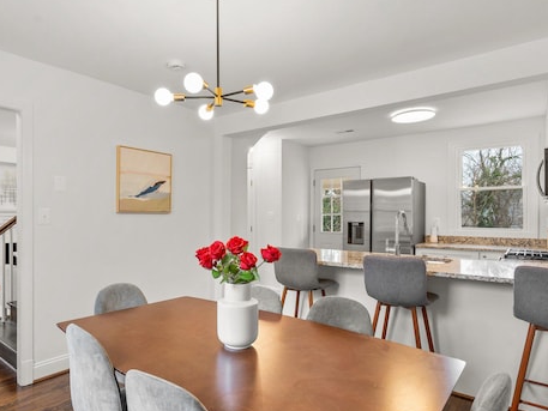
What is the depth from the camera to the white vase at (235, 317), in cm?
150.6
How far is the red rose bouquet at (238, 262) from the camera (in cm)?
152.3
